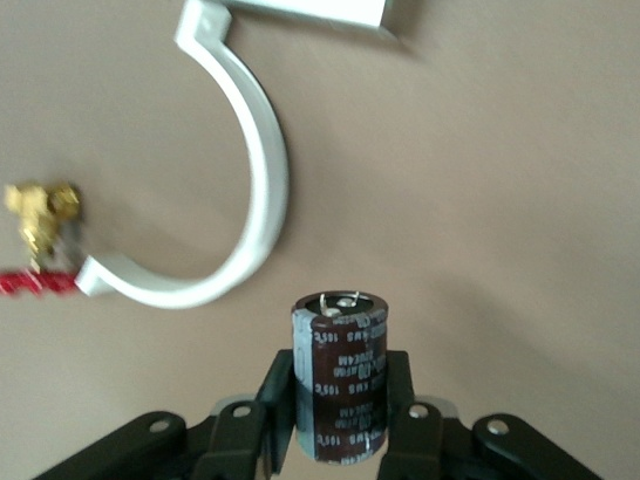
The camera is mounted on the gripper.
### Compute the depth of the electrolytic capacitor at <340, 357> in camera coordinates. I need it in m. Number only.
0.130

### The electrolytic capacitor at <340, 357>: how long in m? Number only.
0.052

### I'd like to know the width of the electrolytic capacitor at <340, 357>. I need it in m. Number only.
0.027

